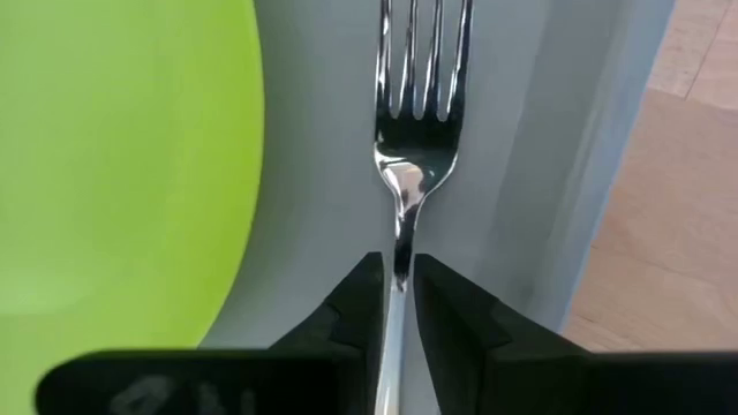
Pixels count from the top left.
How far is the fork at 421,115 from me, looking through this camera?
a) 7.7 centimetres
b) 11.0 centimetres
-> b
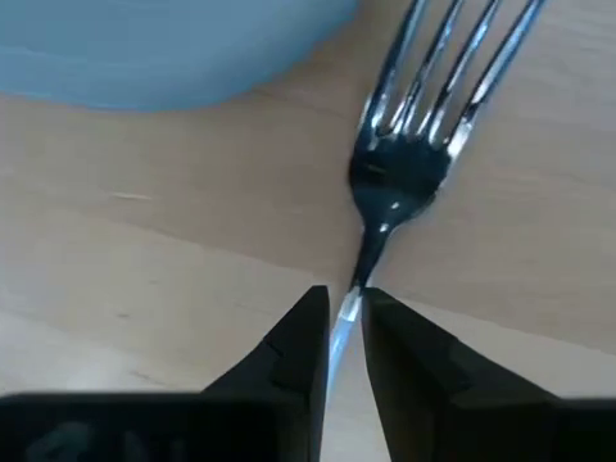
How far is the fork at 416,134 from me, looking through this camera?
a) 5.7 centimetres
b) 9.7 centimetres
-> b
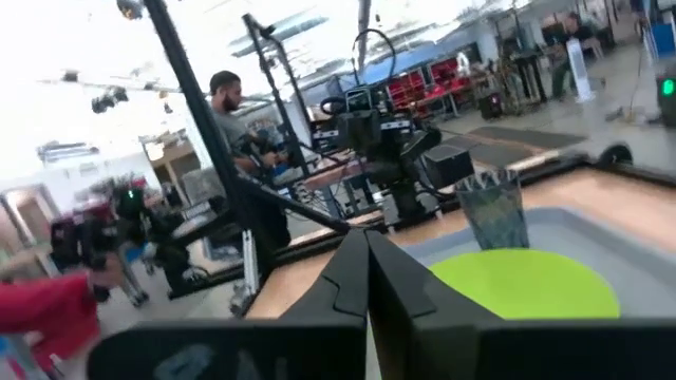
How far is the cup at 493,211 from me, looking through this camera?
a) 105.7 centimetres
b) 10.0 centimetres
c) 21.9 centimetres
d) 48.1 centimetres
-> d
